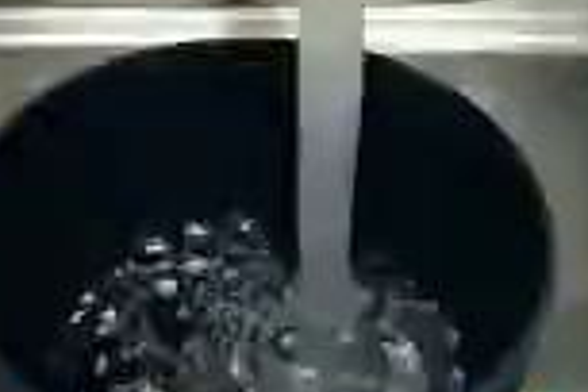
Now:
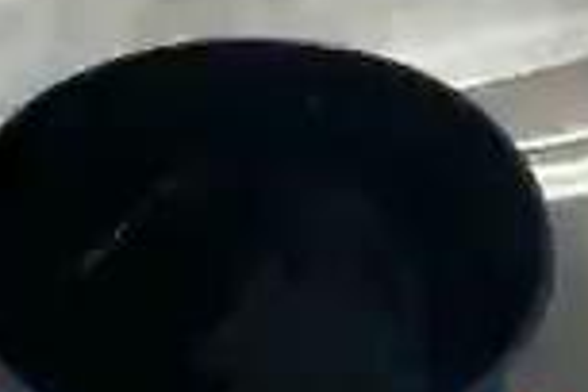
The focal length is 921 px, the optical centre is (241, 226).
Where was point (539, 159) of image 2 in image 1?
out of view
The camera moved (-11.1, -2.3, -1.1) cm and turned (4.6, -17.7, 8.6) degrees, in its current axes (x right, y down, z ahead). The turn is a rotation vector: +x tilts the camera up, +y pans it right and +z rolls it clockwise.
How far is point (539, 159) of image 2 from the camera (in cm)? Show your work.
In image 1: out of view, so can't triangulate
Depth ≈ 37.1 cm
